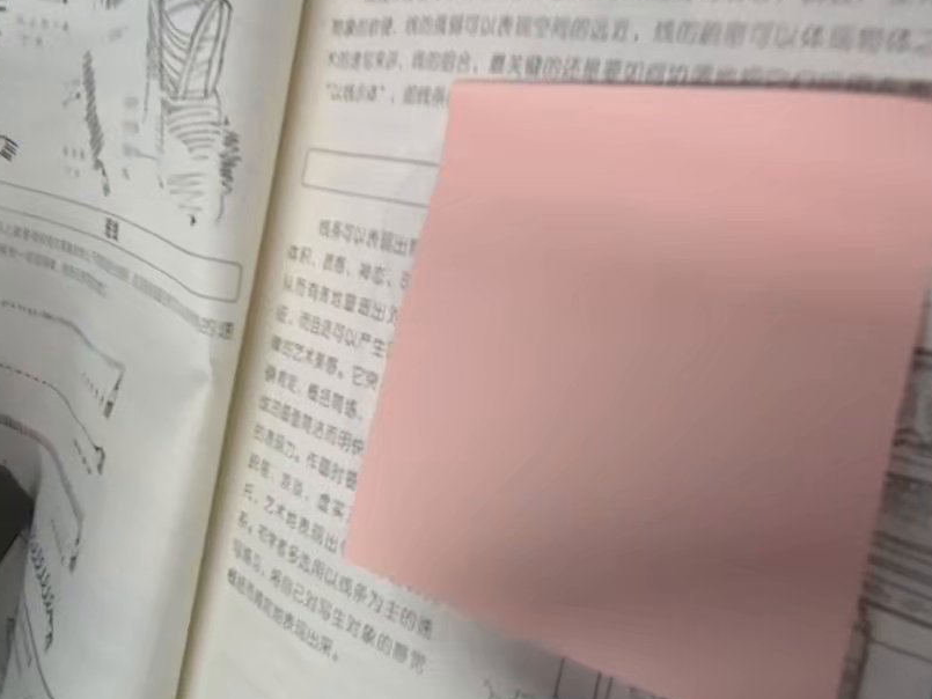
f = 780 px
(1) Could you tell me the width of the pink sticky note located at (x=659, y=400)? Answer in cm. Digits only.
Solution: 8.0
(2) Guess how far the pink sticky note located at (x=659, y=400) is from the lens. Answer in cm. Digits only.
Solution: 11.1
